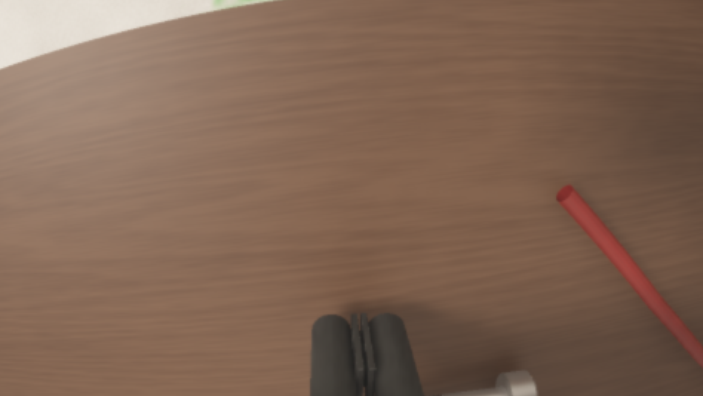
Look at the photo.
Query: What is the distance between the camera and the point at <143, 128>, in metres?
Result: 0.121 m
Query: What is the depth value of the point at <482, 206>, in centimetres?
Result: 13.3 cm
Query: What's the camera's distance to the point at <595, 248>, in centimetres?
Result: 13.9 cm
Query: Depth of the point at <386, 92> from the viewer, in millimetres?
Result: 122 mm
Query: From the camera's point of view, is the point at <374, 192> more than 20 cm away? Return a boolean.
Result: false
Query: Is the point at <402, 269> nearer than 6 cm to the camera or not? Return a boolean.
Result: false
